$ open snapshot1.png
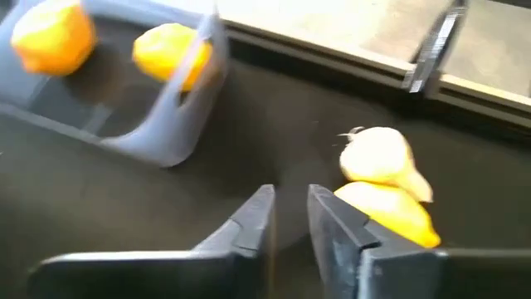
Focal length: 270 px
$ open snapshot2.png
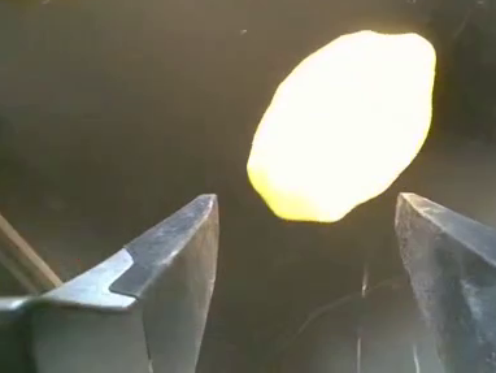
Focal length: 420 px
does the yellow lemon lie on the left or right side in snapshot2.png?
right
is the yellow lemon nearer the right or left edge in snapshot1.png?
left
